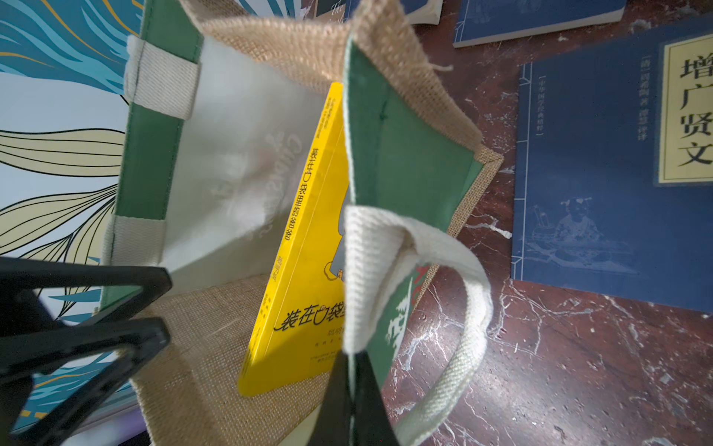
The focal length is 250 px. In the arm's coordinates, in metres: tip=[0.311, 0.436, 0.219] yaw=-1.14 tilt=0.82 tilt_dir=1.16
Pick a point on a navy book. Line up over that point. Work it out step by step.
Navy book: at (602, 174)
Spot straight below the gripper: (465, 292)
Error right in the image ≈ 0.107 m
Error up in the image ≈ 0.096 m
Image right, in the arm's axes = (cos(yaw), sin(yaw)) = (cos(-1.14), sin(-1.14)) = (0.418, -0.909)
Image up, in the arm's axes = (-sin(yaw), cos(yaw)) = (0.909, 0.418)
Move = error right · image right + error up · image up = 0.107 · (0.418, -0.909) + 0.096 · (0.909, 0.418) = (0.132, -0.057) m
Target = tip + move = (0.311, 0.436) + (0.132, -0.057) = (0.443, 0.379) m
Distance to move = √(0.132² + (-0.057)²) = 0.144 m
Lined up before moving (within 0.02 m)? 0.144 ≥ 0.02, so no
